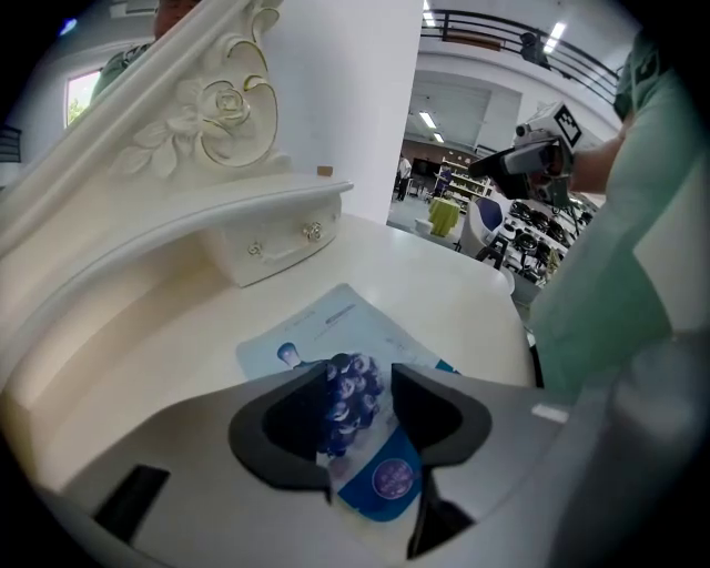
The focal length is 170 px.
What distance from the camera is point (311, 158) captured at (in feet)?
0.988

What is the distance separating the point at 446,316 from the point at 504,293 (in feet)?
0.516

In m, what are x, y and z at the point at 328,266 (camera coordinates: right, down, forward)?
(-0.037, -0.021, 0.210)

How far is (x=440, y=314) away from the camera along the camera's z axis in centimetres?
17.4

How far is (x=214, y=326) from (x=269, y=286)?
0.067 m

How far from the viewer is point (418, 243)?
0.307 metres

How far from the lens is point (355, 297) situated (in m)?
0.177

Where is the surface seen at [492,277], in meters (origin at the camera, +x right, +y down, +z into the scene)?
(0.243, -0.010, 0.257)

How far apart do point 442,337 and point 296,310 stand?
0.142m

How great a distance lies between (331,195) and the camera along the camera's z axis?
19.2 centimetres

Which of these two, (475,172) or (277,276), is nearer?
(277,276)

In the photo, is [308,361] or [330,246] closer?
[308,361]

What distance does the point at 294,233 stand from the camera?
171 millimetres

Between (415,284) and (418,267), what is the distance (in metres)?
0.044

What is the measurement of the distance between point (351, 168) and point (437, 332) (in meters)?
0.477

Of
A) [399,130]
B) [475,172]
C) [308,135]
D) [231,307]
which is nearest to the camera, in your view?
[231,307]

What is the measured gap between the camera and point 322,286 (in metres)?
0.181

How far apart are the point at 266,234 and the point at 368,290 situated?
122 mm

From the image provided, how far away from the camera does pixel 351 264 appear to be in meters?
0.222

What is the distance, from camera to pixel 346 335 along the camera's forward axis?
0.139 metres

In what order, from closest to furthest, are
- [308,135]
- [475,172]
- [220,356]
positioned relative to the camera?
1. [220,356]
2. [475,172]
3. [308,135]

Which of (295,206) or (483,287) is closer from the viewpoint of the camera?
(295,206)

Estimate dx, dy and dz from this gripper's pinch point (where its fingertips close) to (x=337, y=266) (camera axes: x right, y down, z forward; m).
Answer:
(-0.034, -0.075, 0.104)

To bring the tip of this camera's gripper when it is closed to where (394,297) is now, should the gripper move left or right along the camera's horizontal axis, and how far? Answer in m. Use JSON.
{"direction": "right", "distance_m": 0.033}

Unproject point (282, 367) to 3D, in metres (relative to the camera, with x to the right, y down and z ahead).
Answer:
(-0.055, 0.061, 0.108)

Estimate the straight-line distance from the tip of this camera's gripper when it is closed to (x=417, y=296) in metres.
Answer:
0.111
